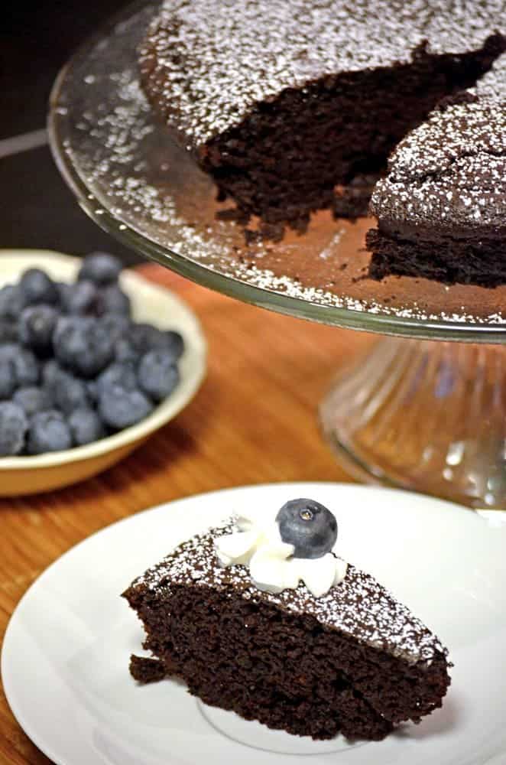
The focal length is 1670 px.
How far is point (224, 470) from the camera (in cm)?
48.7
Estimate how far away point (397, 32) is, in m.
0.485
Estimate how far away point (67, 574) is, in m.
0.408
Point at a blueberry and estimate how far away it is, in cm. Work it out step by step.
Pixel: (82, 345)
Edge pixels: (59, 319), (104, 367)
Size in the image = √((104 − 59)² + (367 − 319)²) = 66 px
Real size ≈ 1.9 cm
Distance from the camera = focal length × real size ÷ size in the image = 1670 × 1.9 ÷ 66 = 48.1 cm
